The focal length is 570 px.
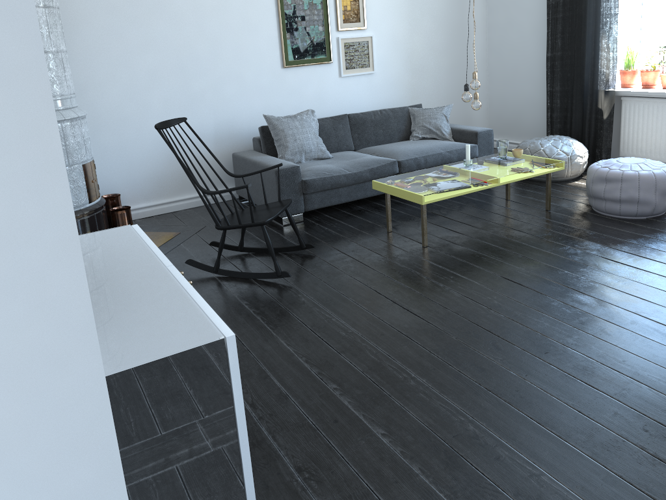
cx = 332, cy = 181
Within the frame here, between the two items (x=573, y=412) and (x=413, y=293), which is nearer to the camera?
(x=573, y=412)

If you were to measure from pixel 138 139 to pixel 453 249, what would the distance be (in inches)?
116

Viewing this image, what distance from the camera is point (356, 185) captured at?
496cm

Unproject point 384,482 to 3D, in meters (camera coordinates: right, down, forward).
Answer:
(0.17, 1.00, 1.90)

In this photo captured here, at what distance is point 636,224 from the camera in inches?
162

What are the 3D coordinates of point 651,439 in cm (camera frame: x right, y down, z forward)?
(112, 90, 201)

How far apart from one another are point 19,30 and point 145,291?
899 cm

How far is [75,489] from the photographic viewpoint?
591mm

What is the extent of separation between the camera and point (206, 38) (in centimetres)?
525

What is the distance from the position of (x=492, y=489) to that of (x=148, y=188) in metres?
4.13

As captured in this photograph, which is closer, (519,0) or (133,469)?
(133,469)

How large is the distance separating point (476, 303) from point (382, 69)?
368 cm

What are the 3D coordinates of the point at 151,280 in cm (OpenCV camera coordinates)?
(-285, 156, 901)

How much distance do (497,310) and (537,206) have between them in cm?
192

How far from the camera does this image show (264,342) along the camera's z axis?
287cm

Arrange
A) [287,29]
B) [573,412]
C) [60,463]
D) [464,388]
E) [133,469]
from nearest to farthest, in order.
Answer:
[60,463] → [133,469] → [573,412] → [464,388] → [287,29]

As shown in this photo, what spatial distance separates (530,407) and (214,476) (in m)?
1.31

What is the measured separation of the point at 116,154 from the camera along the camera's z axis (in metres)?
5.03

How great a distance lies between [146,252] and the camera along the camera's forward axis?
30.8 ft

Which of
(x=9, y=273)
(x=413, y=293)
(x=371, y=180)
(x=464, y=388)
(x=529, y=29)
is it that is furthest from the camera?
(x=529, y=29)

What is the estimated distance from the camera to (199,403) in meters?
1.44

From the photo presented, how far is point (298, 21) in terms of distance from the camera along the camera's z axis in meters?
5.67
